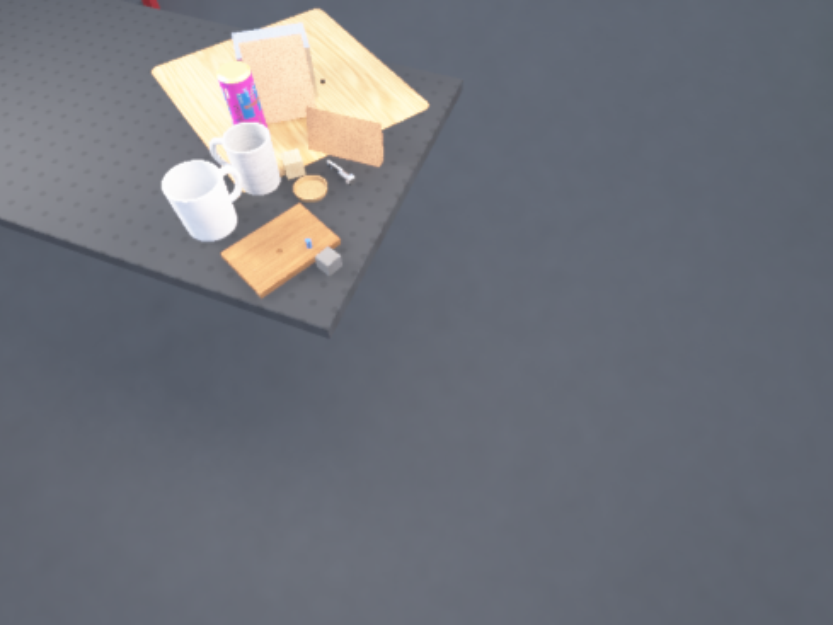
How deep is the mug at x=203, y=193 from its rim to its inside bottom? ~85 mm
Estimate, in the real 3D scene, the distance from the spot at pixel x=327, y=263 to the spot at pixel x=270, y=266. ~89 mm
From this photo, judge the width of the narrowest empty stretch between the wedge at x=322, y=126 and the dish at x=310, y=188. ~64 mm
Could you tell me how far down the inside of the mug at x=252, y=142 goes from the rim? ~80 mm
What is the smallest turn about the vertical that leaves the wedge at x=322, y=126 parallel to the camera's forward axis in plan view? ~72°
